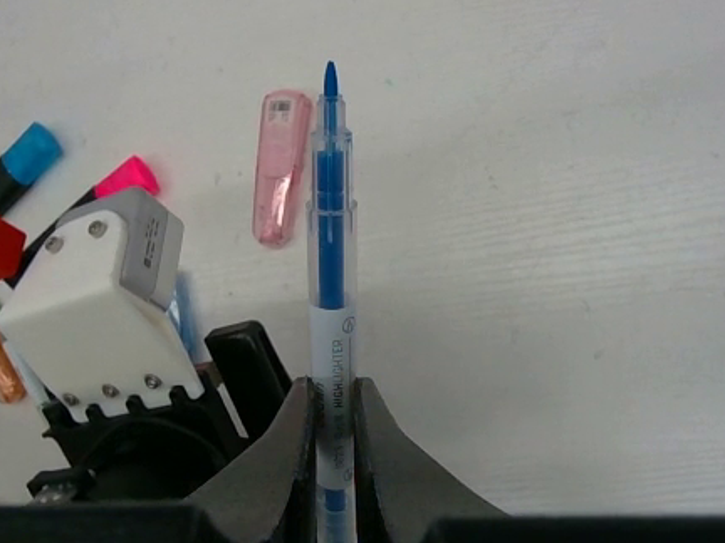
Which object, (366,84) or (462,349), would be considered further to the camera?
(366,84)

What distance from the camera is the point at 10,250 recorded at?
22.2 centimetres

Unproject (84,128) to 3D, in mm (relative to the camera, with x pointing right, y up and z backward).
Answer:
(-176, 91, -417)

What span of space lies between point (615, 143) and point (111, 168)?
0.289 meters

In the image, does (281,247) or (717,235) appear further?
(281,247)

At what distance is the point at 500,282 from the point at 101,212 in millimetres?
193

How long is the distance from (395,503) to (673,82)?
300 mm

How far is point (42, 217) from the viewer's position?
0.419 meters

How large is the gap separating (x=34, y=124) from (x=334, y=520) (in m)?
0.363

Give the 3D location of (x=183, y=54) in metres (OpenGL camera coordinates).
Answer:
(-0.108, 0.131, -0.401)

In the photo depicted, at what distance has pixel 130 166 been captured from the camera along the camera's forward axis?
384 mm

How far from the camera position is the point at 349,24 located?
0.371 m

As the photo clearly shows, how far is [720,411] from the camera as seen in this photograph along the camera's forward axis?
11.57 inches

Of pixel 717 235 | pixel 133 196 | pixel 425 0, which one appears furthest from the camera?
pixel 425 0

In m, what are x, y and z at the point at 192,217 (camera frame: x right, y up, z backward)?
(-0.100, 0.032, -0.386)

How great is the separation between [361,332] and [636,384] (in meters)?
0.136

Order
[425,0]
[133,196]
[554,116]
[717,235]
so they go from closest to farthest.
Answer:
[133,196] → [717,235] → [554,116] → [425,0]

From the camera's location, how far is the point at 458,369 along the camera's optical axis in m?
0.330

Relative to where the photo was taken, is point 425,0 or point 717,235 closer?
point 717,235

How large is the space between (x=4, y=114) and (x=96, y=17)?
0.301 ft

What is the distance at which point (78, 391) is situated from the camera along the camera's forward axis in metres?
0.228

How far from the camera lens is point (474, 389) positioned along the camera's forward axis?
0.326m

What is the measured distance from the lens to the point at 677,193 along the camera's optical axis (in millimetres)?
311
